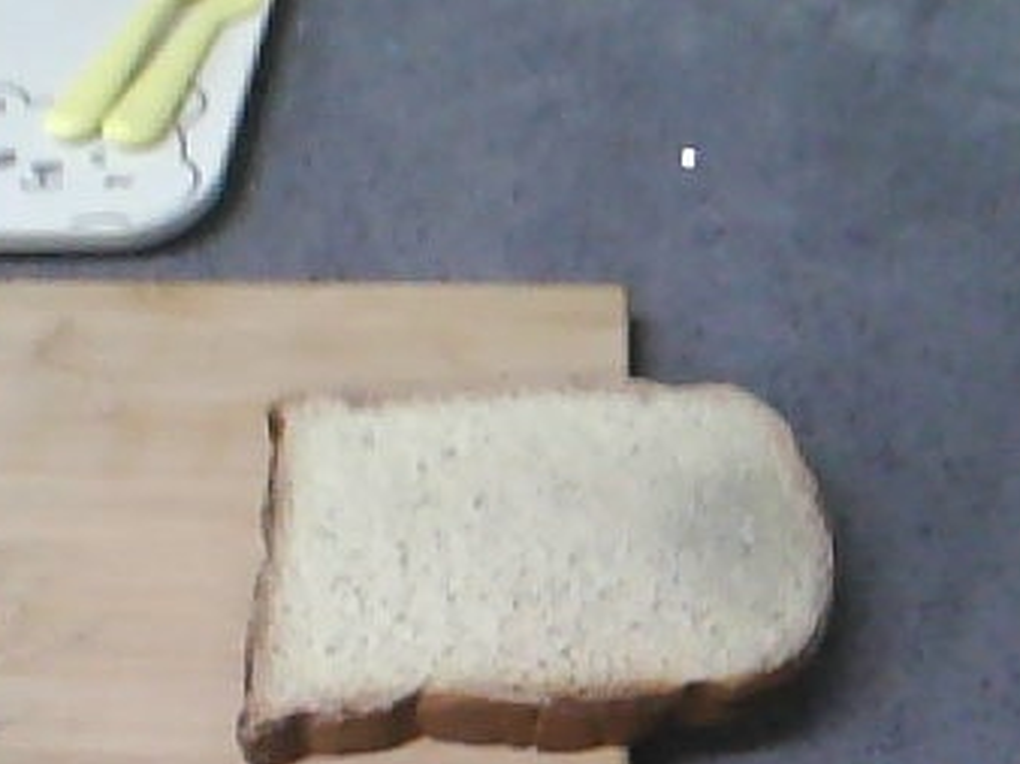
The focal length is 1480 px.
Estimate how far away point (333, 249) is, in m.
0.49
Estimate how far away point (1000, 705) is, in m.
0.35
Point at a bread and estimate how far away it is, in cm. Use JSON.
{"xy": [517, 566], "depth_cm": 35.2}
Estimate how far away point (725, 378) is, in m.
0.44
